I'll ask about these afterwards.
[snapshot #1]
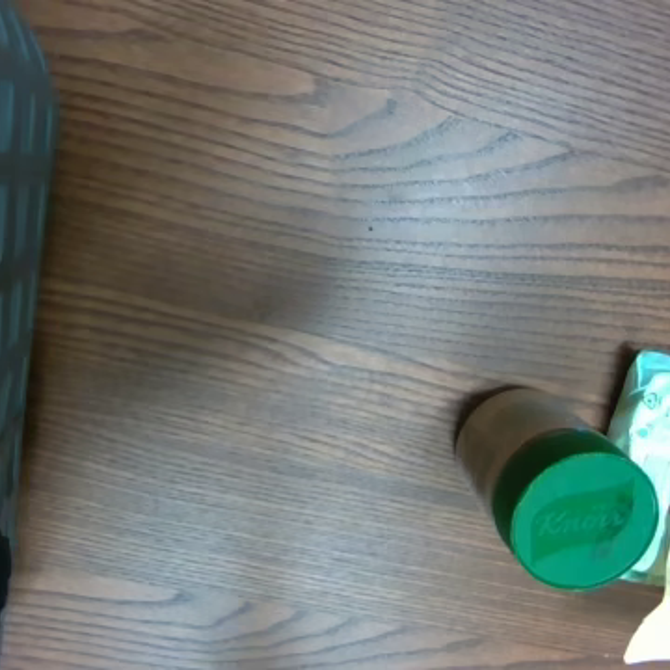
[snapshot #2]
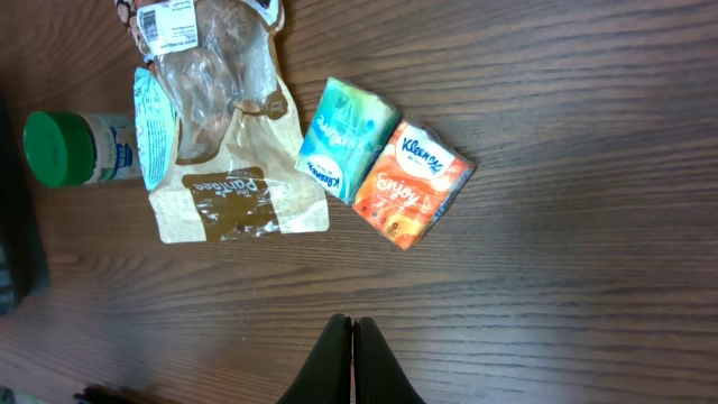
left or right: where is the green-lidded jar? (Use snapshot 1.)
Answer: Right
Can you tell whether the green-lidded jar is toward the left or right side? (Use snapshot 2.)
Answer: Left
